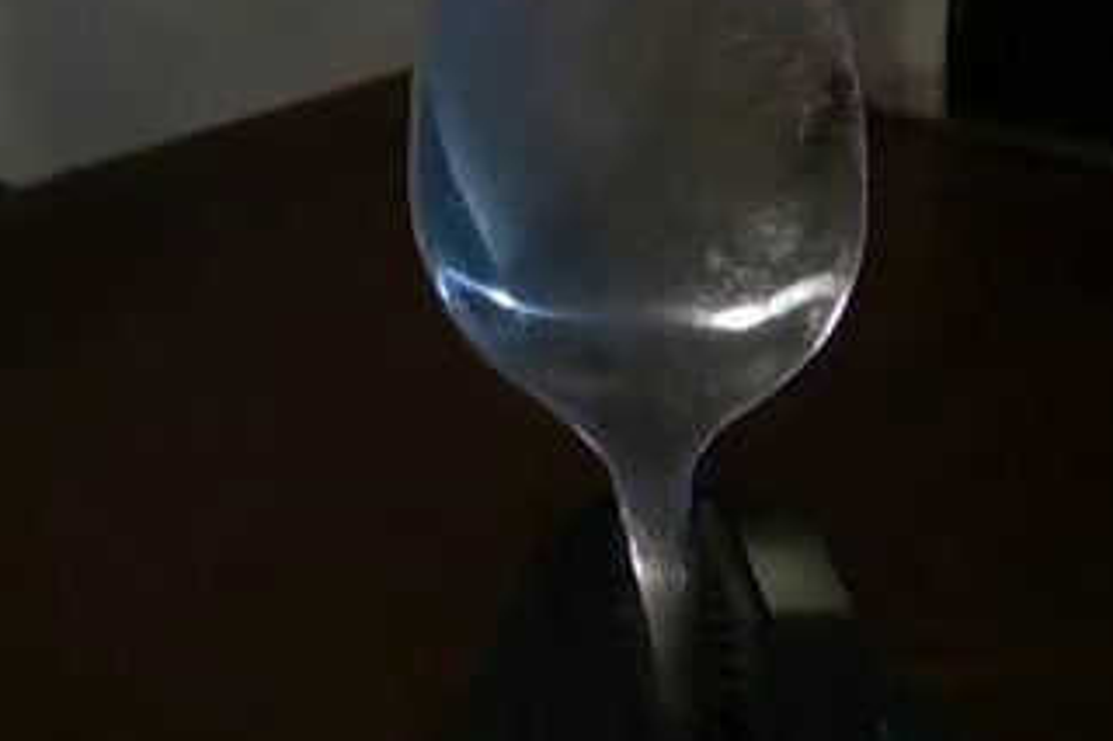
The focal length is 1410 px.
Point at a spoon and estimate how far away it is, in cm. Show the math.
Pixel: (641, 151)
Edges: (433, 280), (853, 280)
Apparent size = 853 - 433 = 420 px
Real size ≈ 3.6 cm
Distance from the camera = focal length × real size / apparent size = 1410 × 3.6 / 420 = 12.1 cm
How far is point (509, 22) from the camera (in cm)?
12.1
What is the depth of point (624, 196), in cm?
11.7
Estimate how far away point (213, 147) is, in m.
0.820
